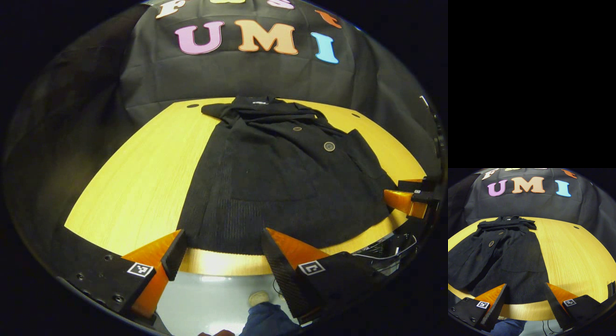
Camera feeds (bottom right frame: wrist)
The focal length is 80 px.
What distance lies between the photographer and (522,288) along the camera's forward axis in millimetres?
143

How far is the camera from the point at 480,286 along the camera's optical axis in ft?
0.409

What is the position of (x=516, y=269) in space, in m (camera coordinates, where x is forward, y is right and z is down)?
(0.177, -0.038, 0.048)

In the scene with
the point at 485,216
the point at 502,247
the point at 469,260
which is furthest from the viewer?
the point at 485,216

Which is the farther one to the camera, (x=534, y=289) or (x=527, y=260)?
(x=527, y=260)

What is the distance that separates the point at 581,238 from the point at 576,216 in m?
0.475

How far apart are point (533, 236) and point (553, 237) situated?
108 mm

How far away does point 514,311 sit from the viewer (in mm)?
100

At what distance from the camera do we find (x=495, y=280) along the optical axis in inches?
5.77

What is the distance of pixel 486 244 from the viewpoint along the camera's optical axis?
22.5cm

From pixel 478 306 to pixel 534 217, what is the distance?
2.470ft

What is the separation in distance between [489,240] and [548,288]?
0.250 meters

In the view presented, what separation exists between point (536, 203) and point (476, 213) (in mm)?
825

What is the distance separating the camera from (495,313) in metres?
0.056

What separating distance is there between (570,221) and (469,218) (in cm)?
136.4

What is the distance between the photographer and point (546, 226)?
47.9 centimetres

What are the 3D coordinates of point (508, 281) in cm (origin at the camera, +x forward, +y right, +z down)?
(15.0, -5.1, 7.3)

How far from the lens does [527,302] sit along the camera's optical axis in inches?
4.75

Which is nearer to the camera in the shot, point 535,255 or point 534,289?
point 534,289

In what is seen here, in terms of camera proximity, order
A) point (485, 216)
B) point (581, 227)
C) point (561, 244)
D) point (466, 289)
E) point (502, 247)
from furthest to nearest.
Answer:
point (485, 216), point (581, 227), point (561, 244), point (502, 247), point (466, 289)

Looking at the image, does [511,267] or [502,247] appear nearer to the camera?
[511,267]

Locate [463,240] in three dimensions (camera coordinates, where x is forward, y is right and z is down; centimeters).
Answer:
(24.6, -31.0, -7.1)

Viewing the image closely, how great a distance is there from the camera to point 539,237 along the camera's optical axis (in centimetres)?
33.6
